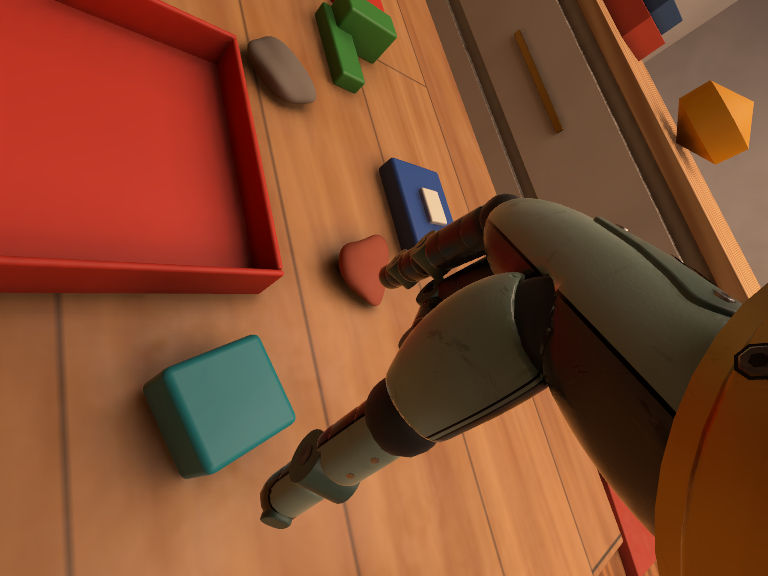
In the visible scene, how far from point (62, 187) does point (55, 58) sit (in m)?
0.080

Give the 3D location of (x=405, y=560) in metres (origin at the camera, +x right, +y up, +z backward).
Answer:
(0.013, -0.171, -0.263)

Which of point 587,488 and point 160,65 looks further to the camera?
point 587,488

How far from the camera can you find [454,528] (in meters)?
0.300

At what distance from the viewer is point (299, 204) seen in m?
0.315

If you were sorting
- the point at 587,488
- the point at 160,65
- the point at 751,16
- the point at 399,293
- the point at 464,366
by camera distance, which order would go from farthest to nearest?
the point at 751,16 > the point at 587,488 > the point at 399,293 > the point at 160,65 > the point at 464,366

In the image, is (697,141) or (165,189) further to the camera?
(697,141)

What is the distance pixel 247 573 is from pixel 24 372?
13.5 cm

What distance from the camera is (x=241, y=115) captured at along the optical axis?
27.5 cm

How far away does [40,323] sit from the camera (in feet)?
0.601

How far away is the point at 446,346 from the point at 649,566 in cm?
142.4

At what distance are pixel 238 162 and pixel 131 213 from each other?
0.260 ft

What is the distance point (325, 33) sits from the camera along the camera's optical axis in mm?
410

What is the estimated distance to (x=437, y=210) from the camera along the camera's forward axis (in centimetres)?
39.3

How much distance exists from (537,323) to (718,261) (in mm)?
1102

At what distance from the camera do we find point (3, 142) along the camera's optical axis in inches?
7.67

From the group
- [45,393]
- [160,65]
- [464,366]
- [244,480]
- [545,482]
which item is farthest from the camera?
[545,482]

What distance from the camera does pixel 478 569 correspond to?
301 millimetres

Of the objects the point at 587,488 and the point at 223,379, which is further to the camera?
the point at 587,488

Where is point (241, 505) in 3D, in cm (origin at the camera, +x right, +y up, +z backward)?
(-7.2, -10.9, -21.1)

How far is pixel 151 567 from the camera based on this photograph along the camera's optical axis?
178 millimetres

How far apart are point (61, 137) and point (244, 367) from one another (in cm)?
15.0

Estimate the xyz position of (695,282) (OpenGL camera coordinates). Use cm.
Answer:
(4.7, 0.1, -6.4)
